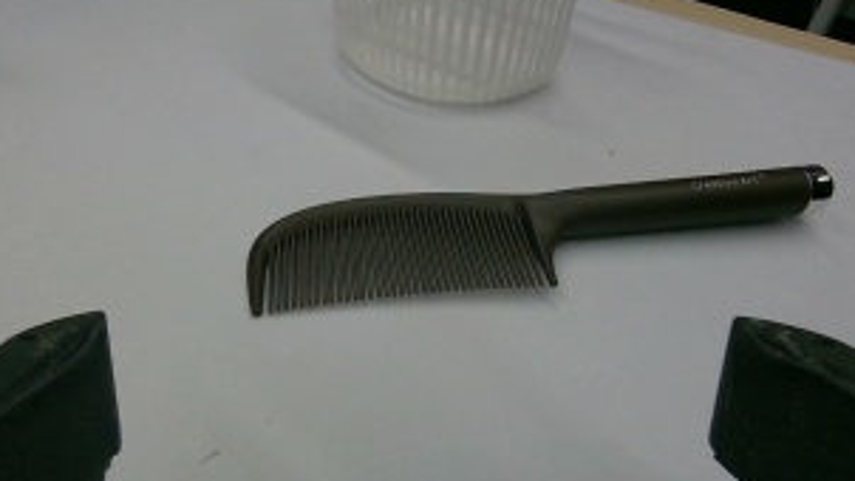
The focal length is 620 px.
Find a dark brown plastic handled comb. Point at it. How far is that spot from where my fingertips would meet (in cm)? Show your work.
Where the fingertips would meet: at (410, 331), depth ≈ 11.2 cm
Dark brown plastic handled comb: at (386, 247), depth ≈ 22.5 cm
Ahead = object depth - fingertip depth = 22.5 - 11.2 = 11.3 cm
Right of the fingertips ≈ 0.0 cm
Down from the fingertips ≈ -2.4 cm
Total distance = √(ahead² + right² + down²) = √(11.3² + 0.0² + (-2.4)²) = 11.6 cm
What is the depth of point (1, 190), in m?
0.259
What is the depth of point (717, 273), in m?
0.222
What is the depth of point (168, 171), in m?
0.269
